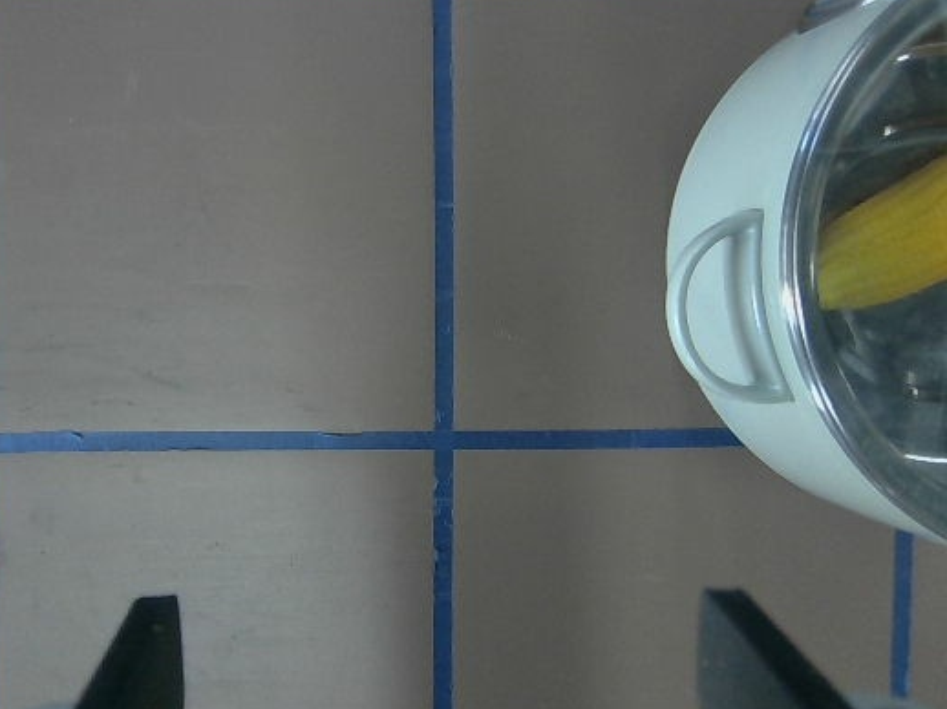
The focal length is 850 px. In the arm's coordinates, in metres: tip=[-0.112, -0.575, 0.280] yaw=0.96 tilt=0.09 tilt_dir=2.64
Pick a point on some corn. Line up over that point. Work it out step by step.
Corn: pixel (883, 251)
Spot straight below the gripper: (397, 409)
Offset right in the picture ≈ 0.200 m
Offset up in the picture ≈ 0.075 m
Picture right, in the arm's axes = (cos(yaw), sin(yaw)) = (cos(0.96), sin(0.96)) = (0.574, 0.819)
Picture up, in the arm's axes = (-sin(yaw), cos(yaw)) = (-0.819, 0.574)
Move = offset right · picture right + offset up · picture up = 0.200 · (0.574, 0.819) + 0.075 · (-0.819, 0.574) = (0.053, 0.207) m
New position = tip + move = (-0.112, -0.575) + (0.053, 0.207) = (-0.059, -0.368) m
Distance to move = √(0.053² + 0.207²) = 0.214 m
Lined up before the move (within 0.02 m)? 0.214 ≥ 0.02, so no
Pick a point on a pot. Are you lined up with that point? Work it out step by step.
Pot: pixel (814, 176)
Spot straight below the gripper: (397, 409)
Offset right in the picture ≈ 0.145 m
Offset up in the picture ≈ 0.100 m
Picture right, in the arm's axes = (cos(yaw), sin(yaw)) = (cos(0.96), sin(0.96)) = (0.574, 0.819)
Picture up, in the arm's axes = (-sin(yaw), cos(yaw)) = (-0.819, 0.574)
Move = offset right · picture right + offset up · picture up = 0.145 · (0.574, 0.819) + 0.100 · (-0.819, 0.574) = (0.001, 0.176) m
New position = tip + move = (-0.112, -0.575) + (0.001, 0.176) = (-0.111, -0.399) m
Distance to move = √(0.001² + 0.176²) = 0.176 m
Lined up (within 0.02 m)? 0.176 ≥ 0.02, so no
